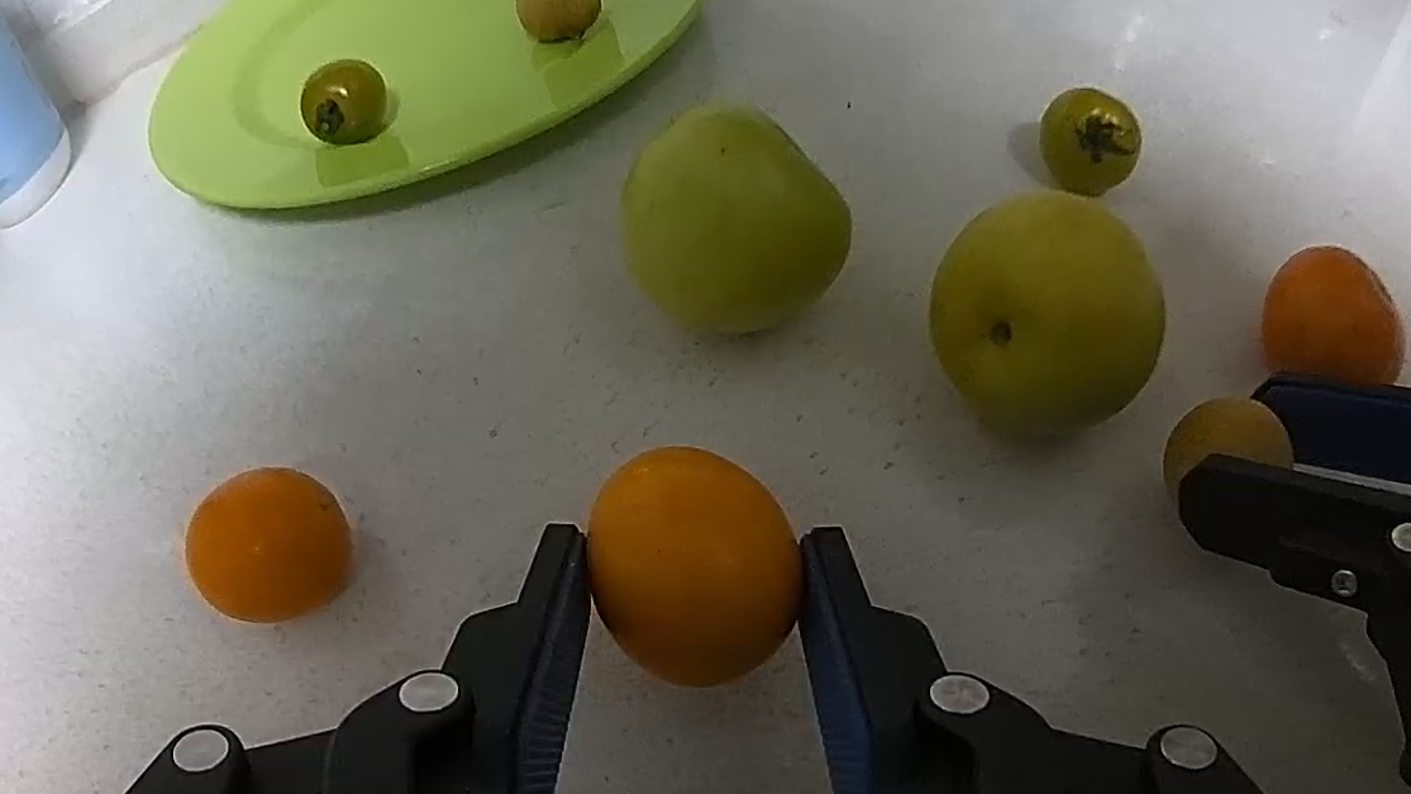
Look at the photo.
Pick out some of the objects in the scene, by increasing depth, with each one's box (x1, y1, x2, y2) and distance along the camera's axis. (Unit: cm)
green apple: [929, 191, 1164, 436], 13.0 cm
green apple: [621, 104, 852, 334], 14.9 cm
small green tomato: [1040, 87, 1141, 196], 18.5 cm
small green tomato: [301, 60, 387, 146], 21.3 cm

